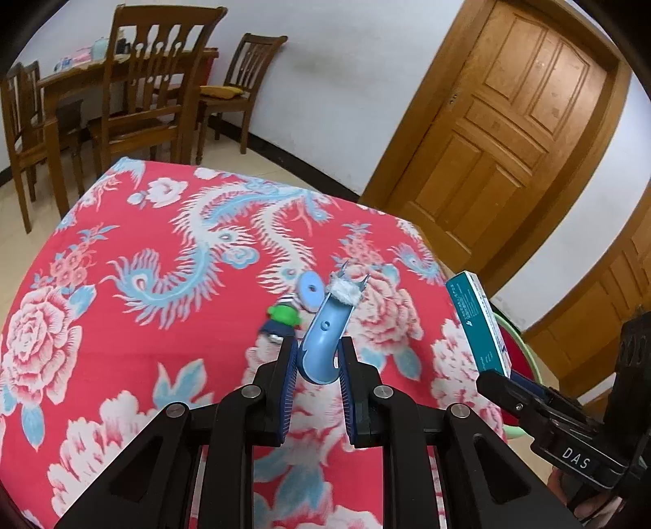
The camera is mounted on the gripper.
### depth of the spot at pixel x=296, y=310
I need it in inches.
about 8.3 in

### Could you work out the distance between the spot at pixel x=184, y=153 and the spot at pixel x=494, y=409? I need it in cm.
about 149.9 cm

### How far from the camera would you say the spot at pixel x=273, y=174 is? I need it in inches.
about 60.1 in

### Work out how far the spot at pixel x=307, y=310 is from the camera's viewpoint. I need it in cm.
about 23.8 cm

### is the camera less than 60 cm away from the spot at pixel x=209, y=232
yes

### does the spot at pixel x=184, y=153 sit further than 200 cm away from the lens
no

